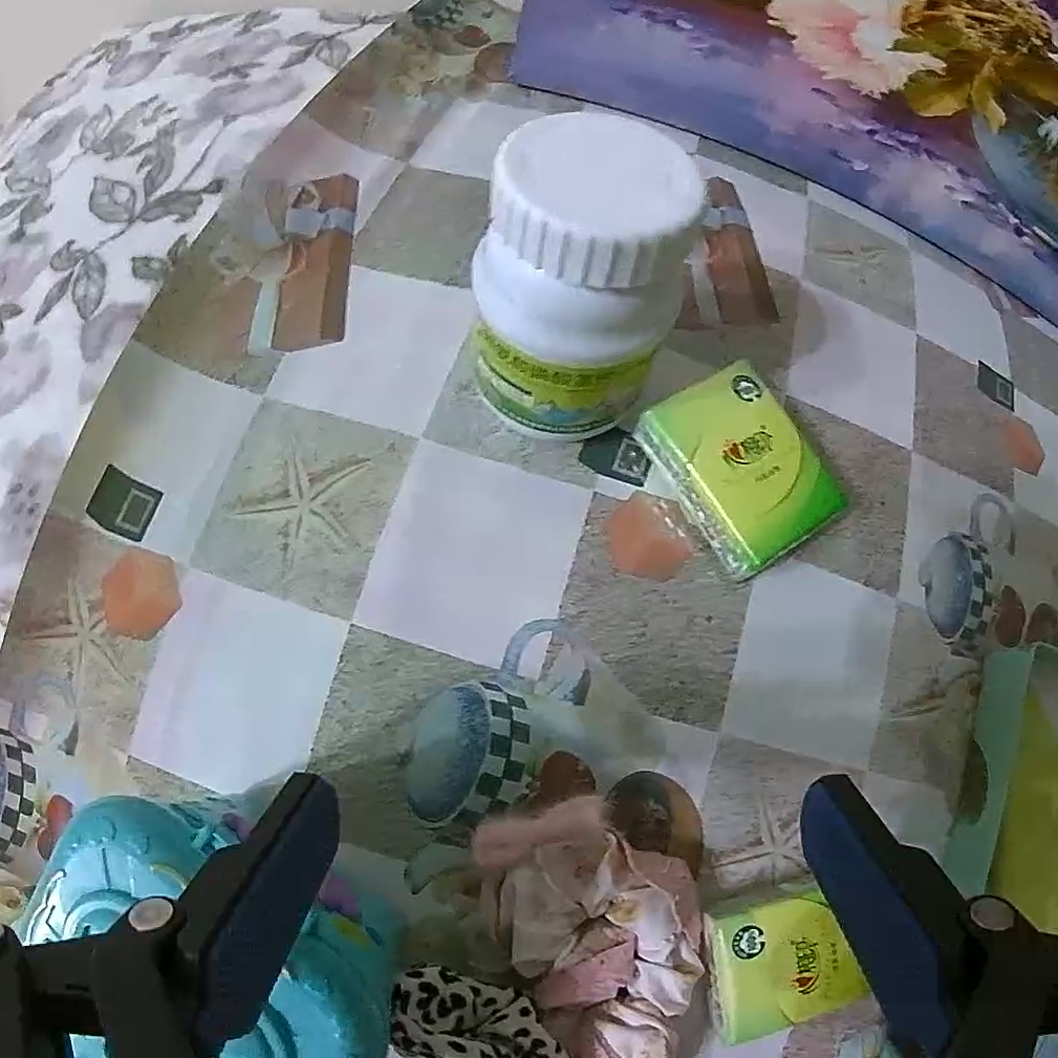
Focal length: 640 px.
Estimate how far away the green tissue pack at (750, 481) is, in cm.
20.9
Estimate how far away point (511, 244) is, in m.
0.132
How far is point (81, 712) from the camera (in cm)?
17.0
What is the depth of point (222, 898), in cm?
7.0
